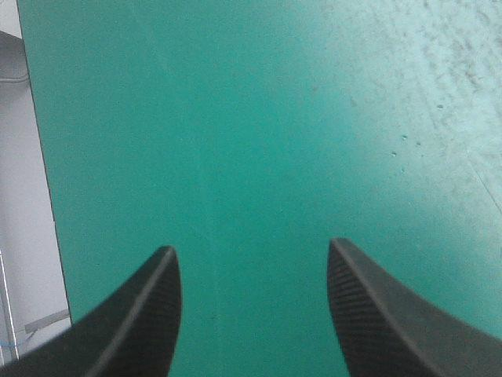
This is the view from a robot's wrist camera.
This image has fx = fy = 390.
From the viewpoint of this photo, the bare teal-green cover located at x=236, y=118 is 32.9 cm away.
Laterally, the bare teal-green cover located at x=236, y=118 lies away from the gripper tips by 0.9 cm to the left.
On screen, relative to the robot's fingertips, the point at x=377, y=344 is lower.
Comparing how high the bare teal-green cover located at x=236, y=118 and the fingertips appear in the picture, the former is higher.
